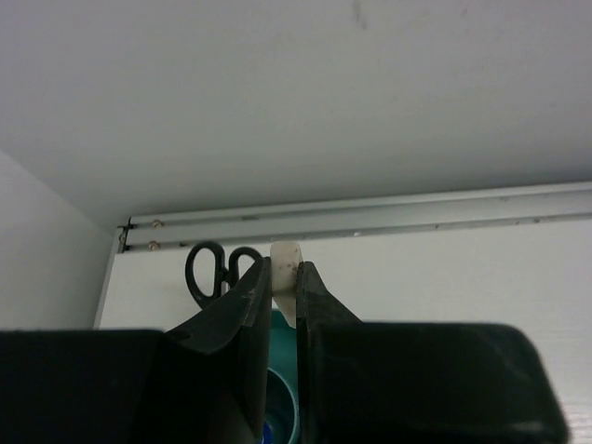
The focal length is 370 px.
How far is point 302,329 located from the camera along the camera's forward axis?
8.0 cm

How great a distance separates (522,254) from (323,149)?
23.2 centimetres

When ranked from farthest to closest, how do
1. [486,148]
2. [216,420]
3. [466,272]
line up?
[486,148], [466,272], [216,420]

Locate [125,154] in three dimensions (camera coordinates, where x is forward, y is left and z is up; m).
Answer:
(0.392, 0.184, 0.073)

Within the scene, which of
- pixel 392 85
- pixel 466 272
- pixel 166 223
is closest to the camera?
pixel 392 85

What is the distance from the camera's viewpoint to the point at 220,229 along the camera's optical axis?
1.462 ft

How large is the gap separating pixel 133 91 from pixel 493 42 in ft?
1.00

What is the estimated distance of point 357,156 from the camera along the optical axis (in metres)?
0.40

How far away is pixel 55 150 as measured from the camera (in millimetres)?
387

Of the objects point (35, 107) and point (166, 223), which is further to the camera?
point (166, 223)

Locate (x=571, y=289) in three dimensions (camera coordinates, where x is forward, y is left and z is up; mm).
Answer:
(342, -265, -65)

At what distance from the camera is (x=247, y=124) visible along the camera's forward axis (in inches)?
14.11

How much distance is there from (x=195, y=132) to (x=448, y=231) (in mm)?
284

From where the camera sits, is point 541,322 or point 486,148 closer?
point 541,322

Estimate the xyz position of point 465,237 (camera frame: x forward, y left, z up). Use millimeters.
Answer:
(382, -180, -17)

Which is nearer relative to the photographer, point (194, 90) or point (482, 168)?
point (194, 90)

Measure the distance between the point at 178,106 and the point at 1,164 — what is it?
211 millimetres

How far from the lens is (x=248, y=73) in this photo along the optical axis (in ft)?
1.01

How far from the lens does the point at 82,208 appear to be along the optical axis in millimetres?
484

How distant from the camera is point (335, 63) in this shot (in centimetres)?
30.1

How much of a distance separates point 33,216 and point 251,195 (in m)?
0.25

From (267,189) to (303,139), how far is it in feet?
0.32

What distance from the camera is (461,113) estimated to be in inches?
13.68
